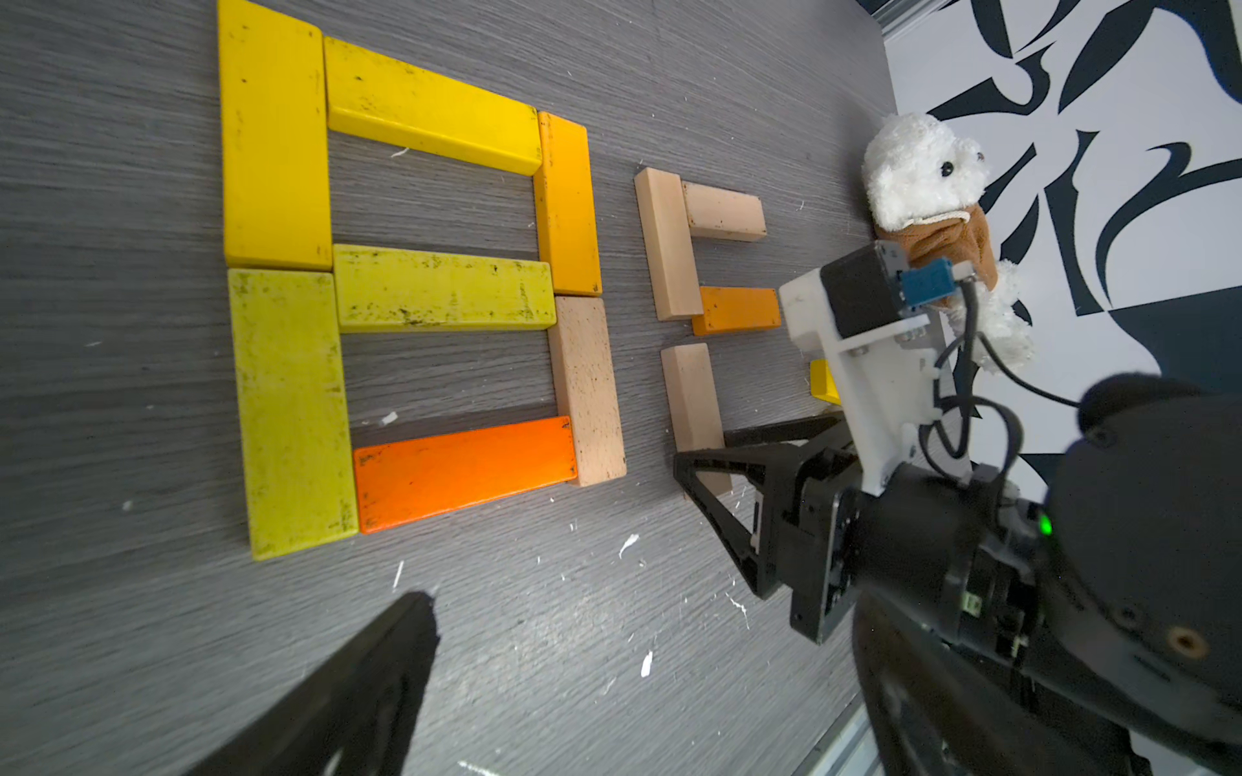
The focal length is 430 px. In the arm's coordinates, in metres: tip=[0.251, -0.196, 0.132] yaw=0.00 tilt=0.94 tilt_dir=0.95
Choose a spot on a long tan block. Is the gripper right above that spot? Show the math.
Long tan block: pixel (665, 241)
Spot straight below the gripper: (460, 558)
Gap right in the picture ≈ 0.105 m
Gap up in the picture ≈ 0.168 m
Picture right, in the arm's axes = (cos(yaw), sin(yaw)) = (cos(0.00), sin(0.00)) = (1.000, 0.000)
Picture up, in the arm's axes = (-sin(yaw), cos(yaw)) = (0.000, 1.000)
Move = gap right × picture right + gap up × picture up = 0.105 × (1.000, 0.000) + 0.168 × (0.000, 1.000) = (0.105, 0.168) m
Target = tip + move = (0.251, -0.196) + (0.105, 0.168) = (0.356, -0.028) m
Length of the move = √(0.105² + 0.168²) = 0.198 m
Lined up (within 0.02 m)? 0.198 ≥ 0.02, so no
